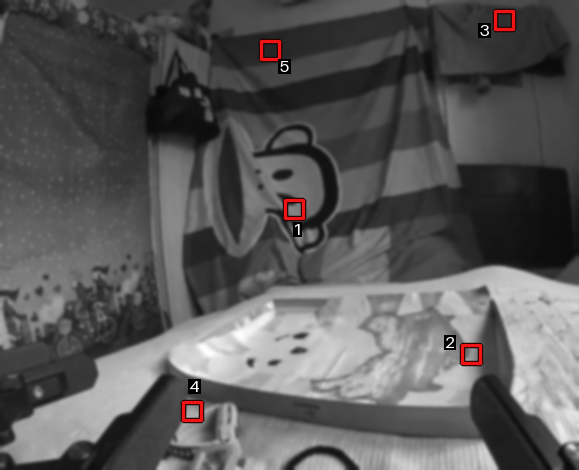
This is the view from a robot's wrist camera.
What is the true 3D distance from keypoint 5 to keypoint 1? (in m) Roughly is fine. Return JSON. {"answer_m": 1.0}
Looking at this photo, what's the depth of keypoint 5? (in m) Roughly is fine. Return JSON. {"answer_m": 1.8}
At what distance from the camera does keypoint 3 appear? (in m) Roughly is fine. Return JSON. {"answer_m": 1.3}
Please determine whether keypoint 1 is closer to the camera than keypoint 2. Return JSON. {"answer": false}
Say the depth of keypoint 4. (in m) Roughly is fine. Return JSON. {"answer_m": 0.3}
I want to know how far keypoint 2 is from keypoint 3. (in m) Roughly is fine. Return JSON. {"answer_m": 1.9}
